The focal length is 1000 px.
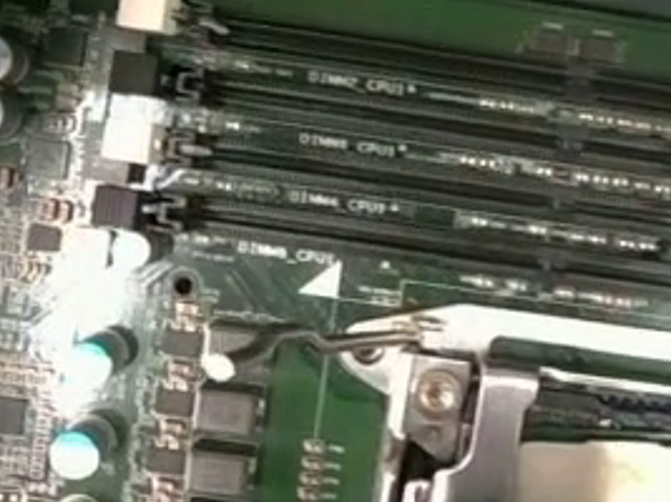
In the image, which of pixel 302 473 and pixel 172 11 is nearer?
pixel 172 11

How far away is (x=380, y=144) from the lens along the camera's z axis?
167 millimetres

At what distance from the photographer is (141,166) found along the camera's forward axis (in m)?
0.158

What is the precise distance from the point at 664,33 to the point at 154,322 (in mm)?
99

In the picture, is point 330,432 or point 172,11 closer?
point 172,11

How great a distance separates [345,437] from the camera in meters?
0.173

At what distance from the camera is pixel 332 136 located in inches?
6.56

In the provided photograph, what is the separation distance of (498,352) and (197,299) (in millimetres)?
52

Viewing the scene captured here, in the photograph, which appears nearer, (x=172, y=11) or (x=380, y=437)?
(x=172, y=11)

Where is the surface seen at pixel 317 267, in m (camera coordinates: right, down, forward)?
(-0.003, 0.003, 0.171)

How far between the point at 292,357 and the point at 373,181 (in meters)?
0.033

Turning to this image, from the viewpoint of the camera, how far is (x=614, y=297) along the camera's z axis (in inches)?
6.63

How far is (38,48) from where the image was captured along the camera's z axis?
16.9 centimetres

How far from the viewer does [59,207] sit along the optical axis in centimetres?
17.0

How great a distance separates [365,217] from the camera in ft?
0.551

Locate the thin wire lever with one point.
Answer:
(275, 345)

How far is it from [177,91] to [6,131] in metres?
0.032

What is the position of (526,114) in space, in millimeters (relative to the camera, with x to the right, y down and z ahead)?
(32, -23, 166)
